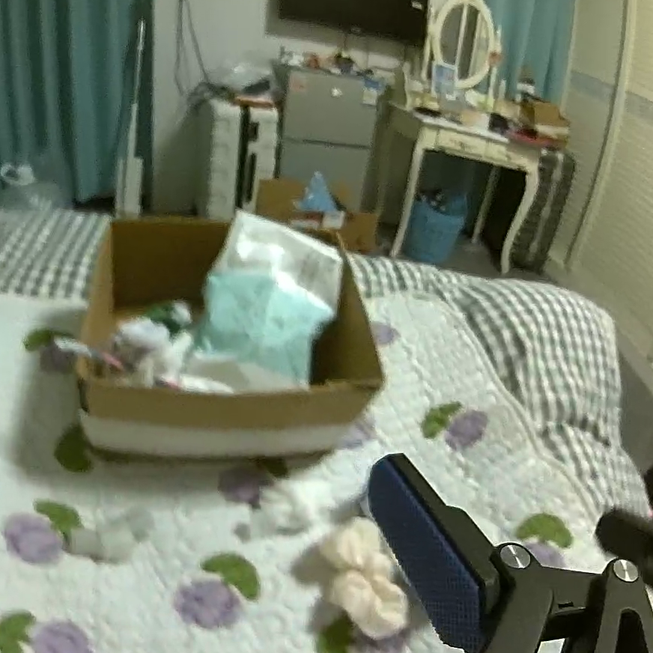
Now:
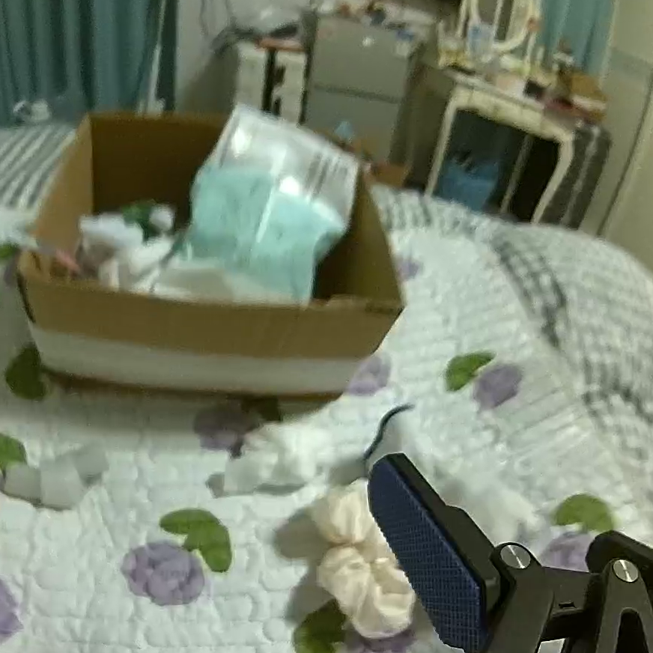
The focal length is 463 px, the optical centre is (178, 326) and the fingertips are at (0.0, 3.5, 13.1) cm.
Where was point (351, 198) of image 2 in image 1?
[338, 288]
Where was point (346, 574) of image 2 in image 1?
[352, 591]
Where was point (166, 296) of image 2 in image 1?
[193, 385]
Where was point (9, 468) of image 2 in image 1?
[70, 533]
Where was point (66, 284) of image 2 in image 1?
[112, 381]
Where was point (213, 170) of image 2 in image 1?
[223, 273]
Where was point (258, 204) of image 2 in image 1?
[263, 302]
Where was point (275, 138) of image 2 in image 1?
[273, 240]
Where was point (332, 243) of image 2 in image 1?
[323, 328]
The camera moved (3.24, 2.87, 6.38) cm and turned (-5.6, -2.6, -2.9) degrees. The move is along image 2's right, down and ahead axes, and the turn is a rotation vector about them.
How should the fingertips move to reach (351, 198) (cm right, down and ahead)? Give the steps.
In image 1: (338, 288)
Lens distortion: too large to triangulate
Depth by eye ≈ 30.8 cm
Right of the camera ≈ 12.4 cm
Down from the camera ≈ -9.2 cm
From the fingertips = (right, down, depth) - fingertips = (12.4, -9.2, 30.8) - (0.0, 3.5, 13.1) = (12.4, -12.7, 17.7) cm
Between the fingers? no
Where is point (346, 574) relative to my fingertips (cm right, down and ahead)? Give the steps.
In image 1: (352, 591)
Lens distortion: too large to triangulate
Depth by eye ≈ 19.8 cm
Right of the camera ≈ 8.4 cm
Down from the camera ≈ 12.5 cm
From the fingertips = (right, down, depth) - fingertips = (8.4, 12.5, 19.8) - (0.0, 3.5, 13.1) = (8.4, 9.0, 6.7) cm
Between the fingers? no
